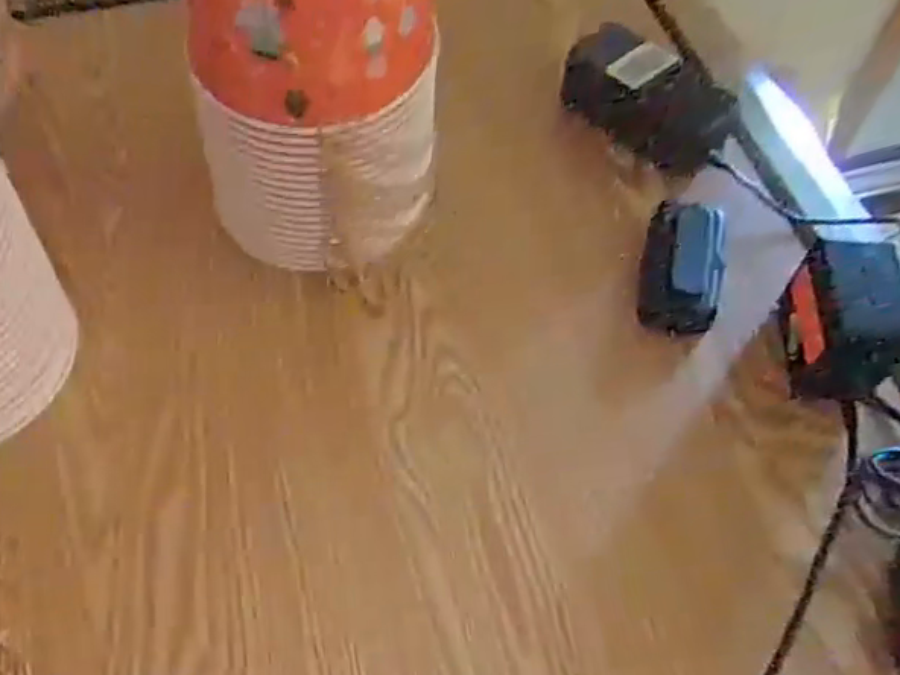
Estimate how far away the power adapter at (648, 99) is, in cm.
66.1
